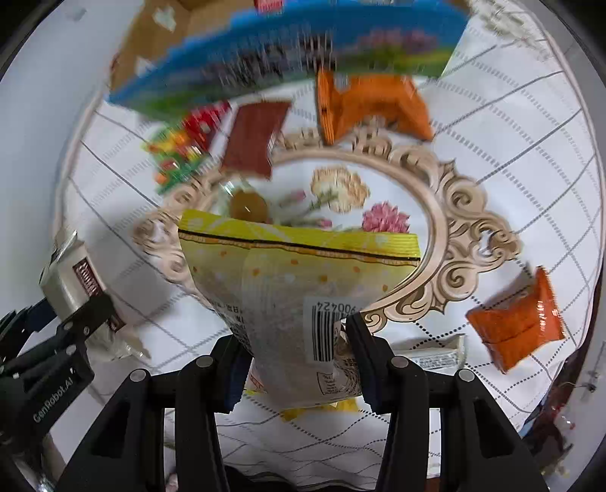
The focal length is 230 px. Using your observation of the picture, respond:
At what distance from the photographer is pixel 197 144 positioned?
0.716 ft

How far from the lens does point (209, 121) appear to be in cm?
21.9

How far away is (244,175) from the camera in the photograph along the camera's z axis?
217 mm

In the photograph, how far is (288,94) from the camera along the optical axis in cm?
21.4

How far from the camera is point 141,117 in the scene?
22.4 cm

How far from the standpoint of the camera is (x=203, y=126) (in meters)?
0.220

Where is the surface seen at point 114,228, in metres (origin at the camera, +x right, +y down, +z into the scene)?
(-0.232, -0.031, 0.220)

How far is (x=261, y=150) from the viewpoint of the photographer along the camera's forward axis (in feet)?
0.707

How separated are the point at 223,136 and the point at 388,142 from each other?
0.168m

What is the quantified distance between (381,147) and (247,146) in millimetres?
131

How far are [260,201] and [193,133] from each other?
0.400 ft

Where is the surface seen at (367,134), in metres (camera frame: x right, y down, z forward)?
(0.061, -0.114, 0.198)

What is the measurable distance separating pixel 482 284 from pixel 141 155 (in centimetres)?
40.2

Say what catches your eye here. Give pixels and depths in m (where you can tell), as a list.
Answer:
- floral medallion (378, 222): 0.200 m
- dark red packet (258, 135): 0.216 m
- yellow snack bag (288, 272)
- wrapped brown sweet (247, 206): 0.212 m
- small white pack (432, 353)

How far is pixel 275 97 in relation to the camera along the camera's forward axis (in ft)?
0.707
